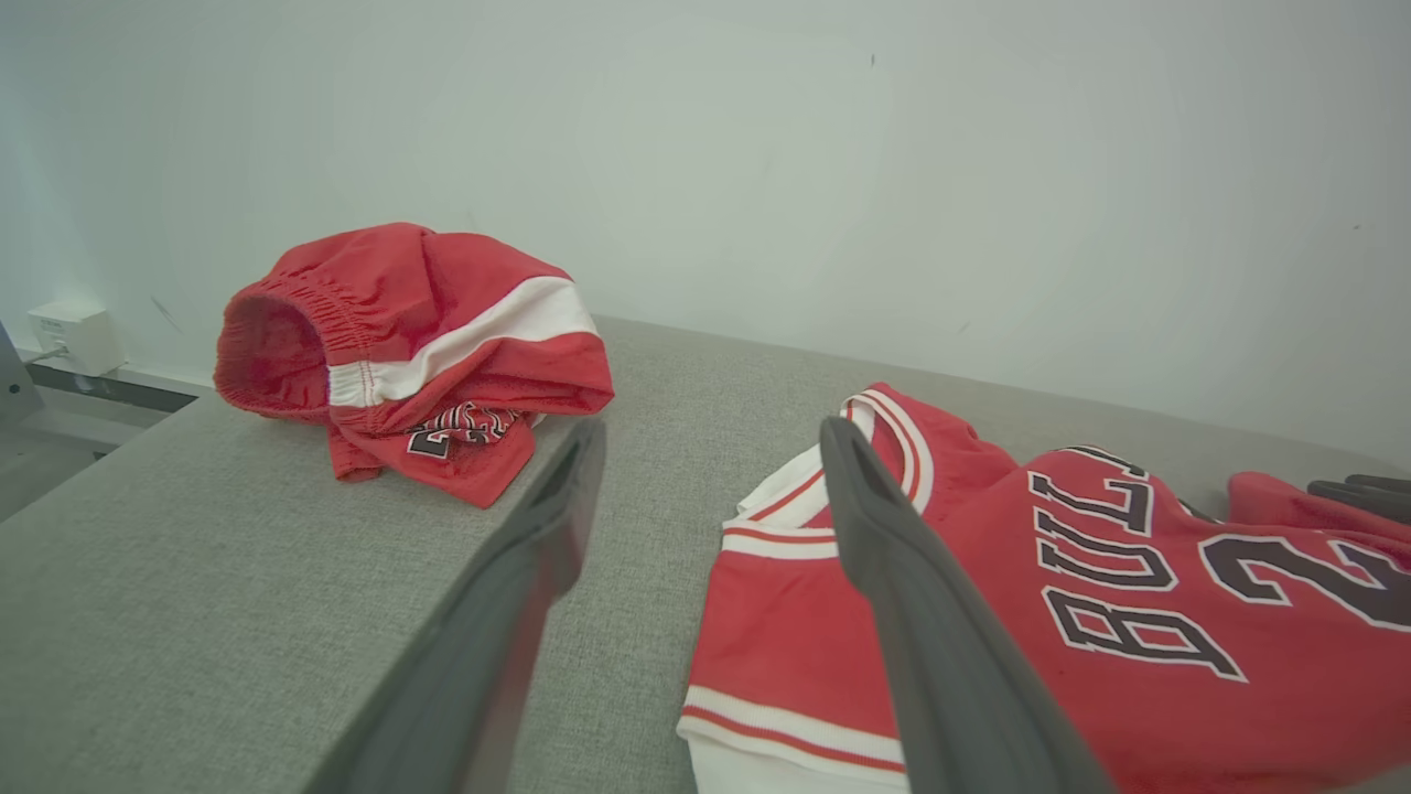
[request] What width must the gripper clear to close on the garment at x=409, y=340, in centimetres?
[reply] 11.6 centimetres
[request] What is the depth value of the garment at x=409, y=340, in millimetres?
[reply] 248 millimetres
